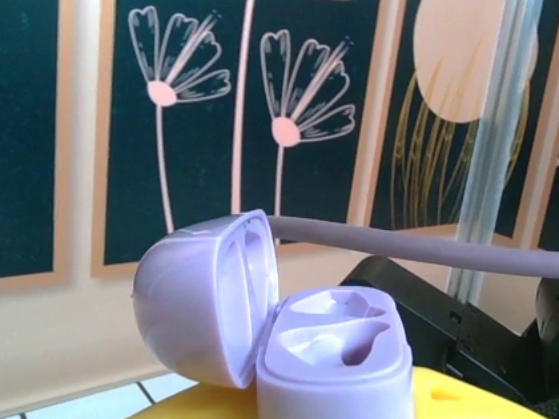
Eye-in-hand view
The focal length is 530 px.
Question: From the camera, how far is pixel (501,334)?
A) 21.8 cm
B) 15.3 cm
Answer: A

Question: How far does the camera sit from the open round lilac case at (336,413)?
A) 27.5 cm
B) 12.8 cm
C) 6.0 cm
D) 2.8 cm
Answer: C

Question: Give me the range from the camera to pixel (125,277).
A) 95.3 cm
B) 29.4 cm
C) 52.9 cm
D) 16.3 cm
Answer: C

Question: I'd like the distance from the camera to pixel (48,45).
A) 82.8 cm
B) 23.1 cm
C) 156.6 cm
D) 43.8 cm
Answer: D

